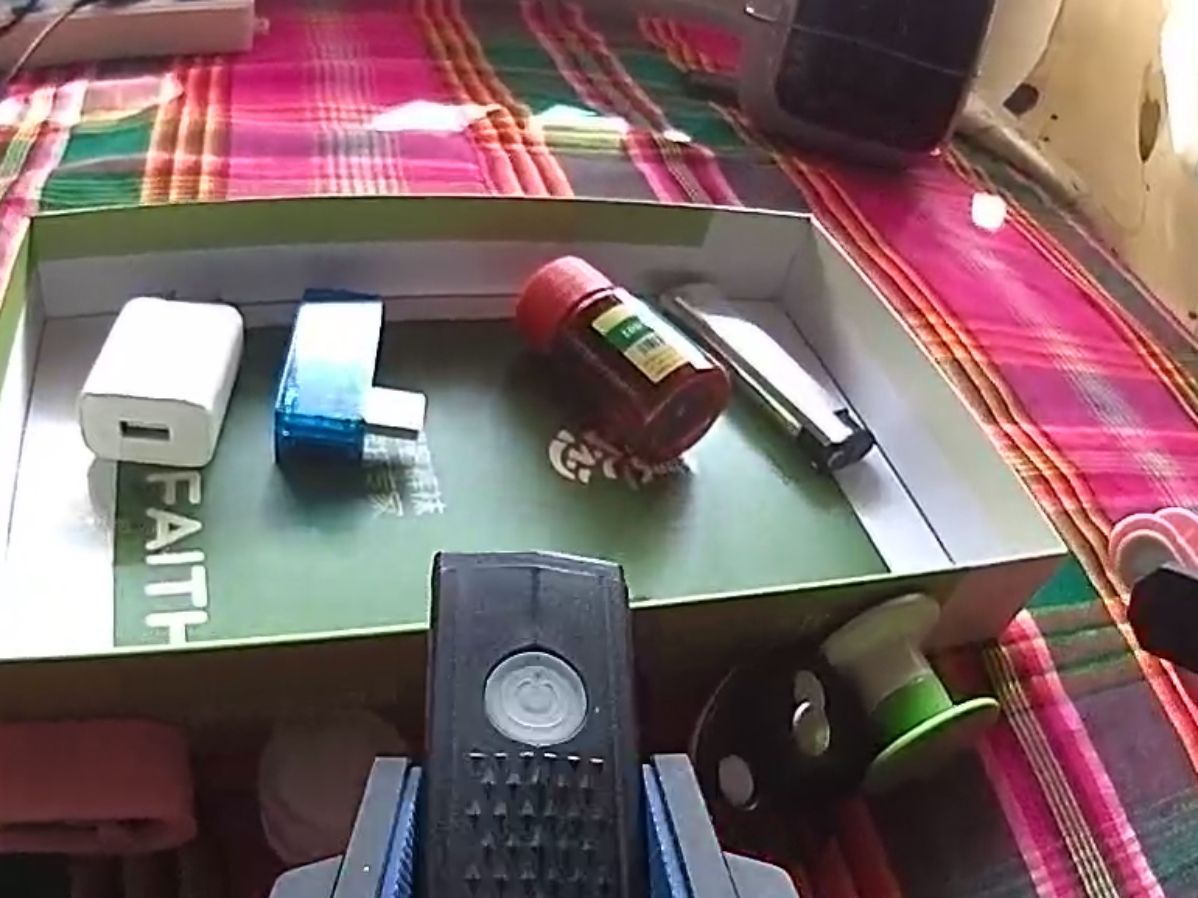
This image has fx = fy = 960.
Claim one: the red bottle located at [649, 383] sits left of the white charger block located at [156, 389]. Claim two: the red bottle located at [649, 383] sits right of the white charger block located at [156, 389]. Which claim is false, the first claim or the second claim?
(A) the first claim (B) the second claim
A
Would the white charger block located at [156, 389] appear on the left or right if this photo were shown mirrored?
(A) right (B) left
A
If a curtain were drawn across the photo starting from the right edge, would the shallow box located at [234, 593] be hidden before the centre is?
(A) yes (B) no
B
